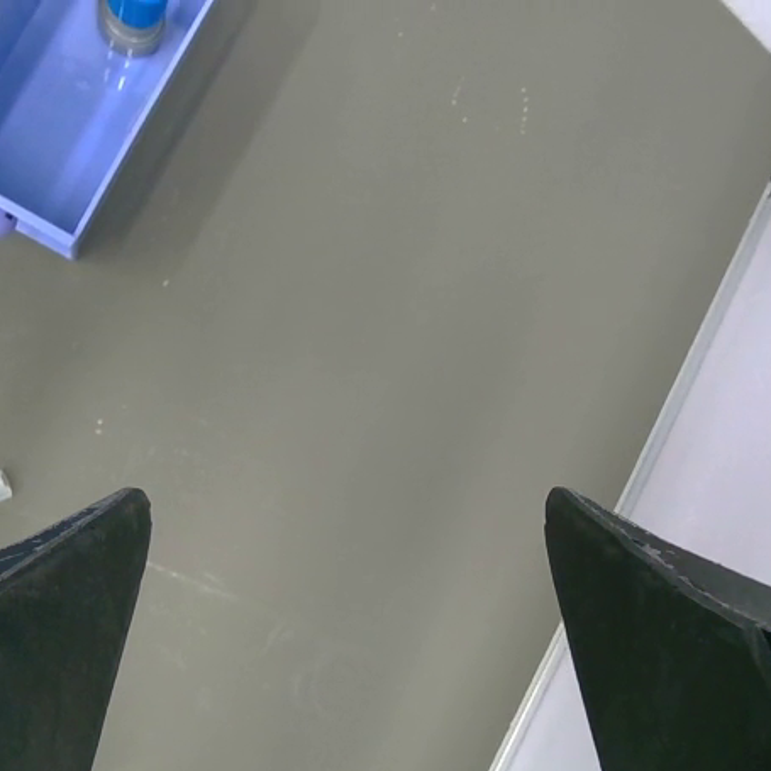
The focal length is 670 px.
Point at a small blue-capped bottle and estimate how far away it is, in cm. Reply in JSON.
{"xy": [138, 38], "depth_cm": 32.8}
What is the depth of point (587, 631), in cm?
12.2
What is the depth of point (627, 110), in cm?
45.8
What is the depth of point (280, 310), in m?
0.39
